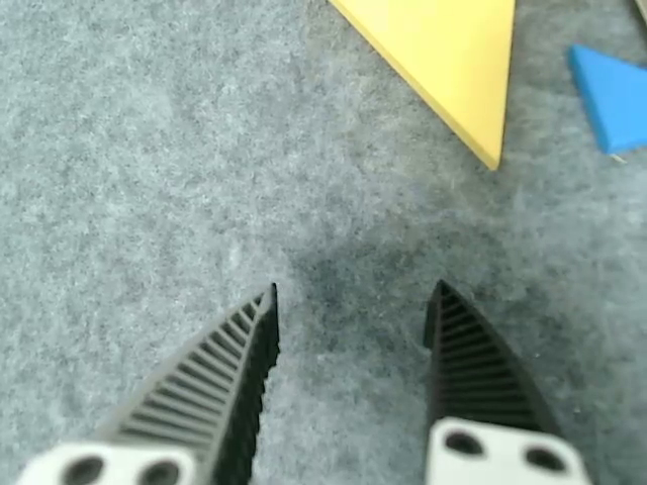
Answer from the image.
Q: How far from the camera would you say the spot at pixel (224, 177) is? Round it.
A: about 0.15 m
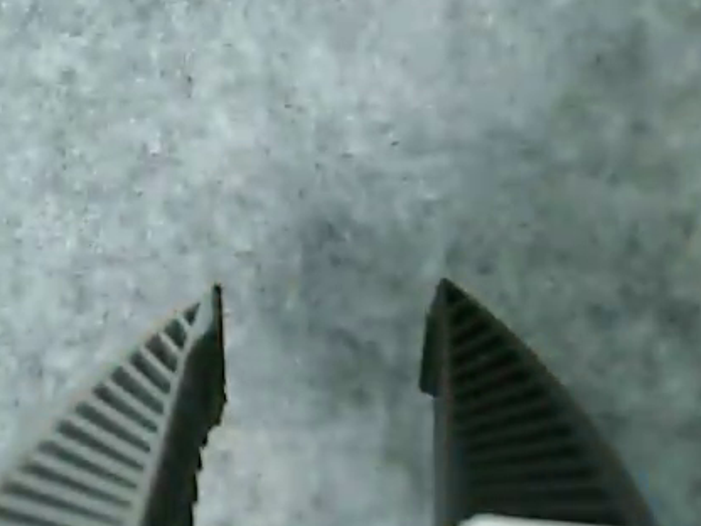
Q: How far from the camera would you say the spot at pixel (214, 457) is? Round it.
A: about 0.13 m
